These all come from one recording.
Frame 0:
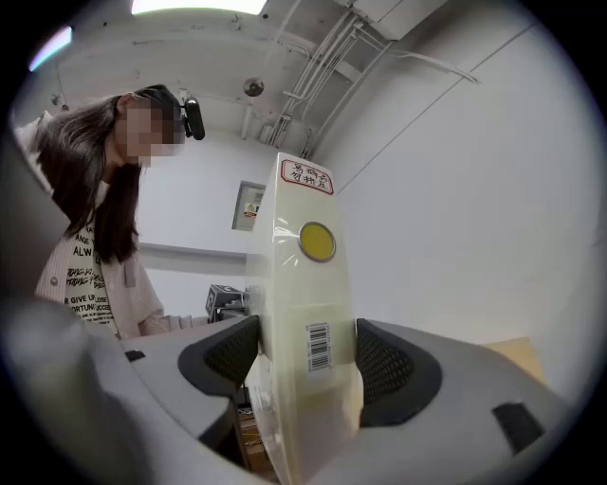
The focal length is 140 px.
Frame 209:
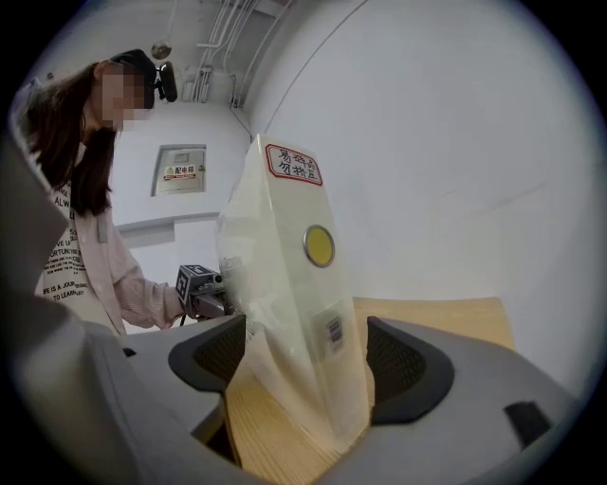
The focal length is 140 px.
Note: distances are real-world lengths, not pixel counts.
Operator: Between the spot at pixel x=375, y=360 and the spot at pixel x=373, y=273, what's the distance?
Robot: 48.7 cm
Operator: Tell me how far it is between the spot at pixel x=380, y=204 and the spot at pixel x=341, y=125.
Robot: 37.0 cm
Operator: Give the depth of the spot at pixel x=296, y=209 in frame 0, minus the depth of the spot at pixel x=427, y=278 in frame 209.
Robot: -24.9 cm
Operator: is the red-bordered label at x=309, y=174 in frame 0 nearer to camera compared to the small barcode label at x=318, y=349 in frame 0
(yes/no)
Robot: no
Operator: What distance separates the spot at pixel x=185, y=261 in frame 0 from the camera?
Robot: 87.1 cm
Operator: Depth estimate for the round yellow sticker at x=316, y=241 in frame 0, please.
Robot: 10.1 cm
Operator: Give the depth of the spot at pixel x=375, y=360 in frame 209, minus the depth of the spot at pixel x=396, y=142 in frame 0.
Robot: -70.5 cm
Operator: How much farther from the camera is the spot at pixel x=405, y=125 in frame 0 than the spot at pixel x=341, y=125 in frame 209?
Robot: 22.4 cm
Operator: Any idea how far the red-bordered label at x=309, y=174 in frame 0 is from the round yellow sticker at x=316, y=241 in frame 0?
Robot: 5.4 cm
